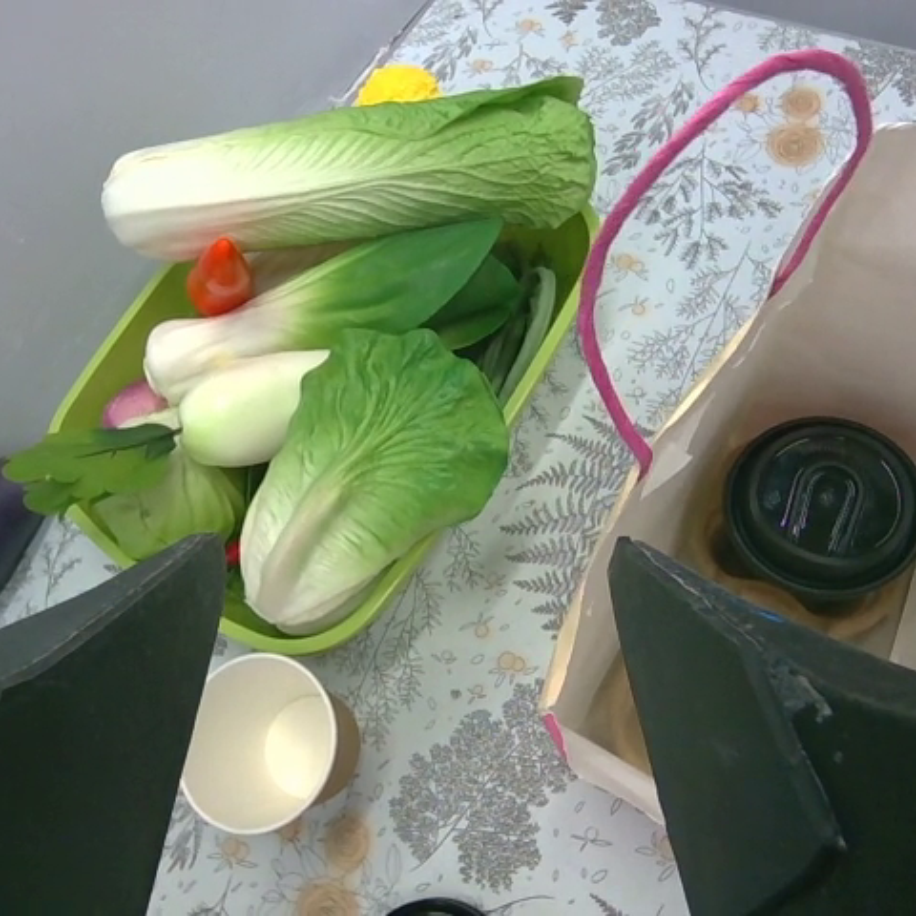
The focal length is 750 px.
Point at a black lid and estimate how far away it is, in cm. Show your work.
Pixel: (827, 506)
Edge pixels: (826, 418), (826, 600)
Size in pixels = 600 - 418 = 182 px
Physical size ≈ 8.7 cm
Depth = focal length · physical size / size in pixels = 750 · 8.7 / 182 = 35.9 cm
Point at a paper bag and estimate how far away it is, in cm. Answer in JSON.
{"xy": [903, 323], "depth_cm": 29.5}
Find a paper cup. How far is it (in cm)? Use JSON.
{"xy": [275, 739], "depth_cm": 46.8}
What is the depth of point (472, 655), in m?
0.464
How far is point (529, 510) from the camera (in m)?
0.491
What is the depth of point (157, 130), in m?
0.557
